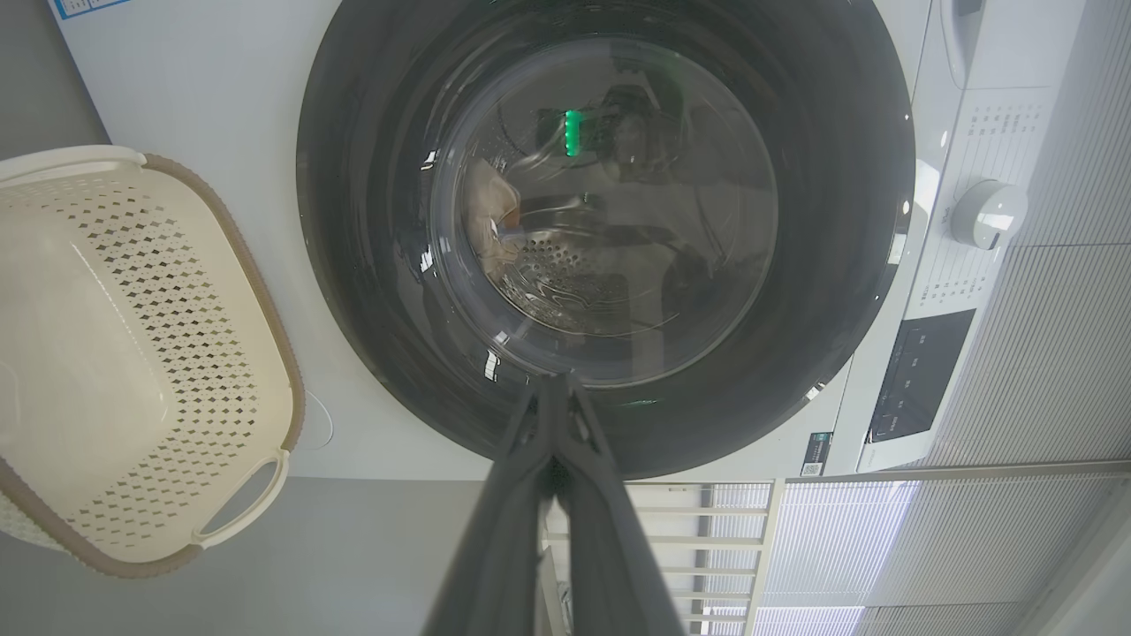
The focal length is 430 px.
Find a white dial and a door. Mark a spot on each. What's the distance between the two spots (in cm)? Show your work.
White dial: at (988, 213), depth ~ 32.6 cm
Door: at (371, 266), depth ~ 35.0 cm
Difference in the image plane ~ 50.0 cm
Depth difference = 35.0 - 32.6 = 2.4 cm
Total distance = sqrt(difference in the image plane**2 + depth difference**2) = sqrt(50.0**2 + 2.4**2) = 50.1 cm
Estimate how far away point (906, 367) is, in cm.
40.5
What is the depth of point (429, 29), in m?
0.284
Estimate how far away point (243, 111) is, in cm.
34.1
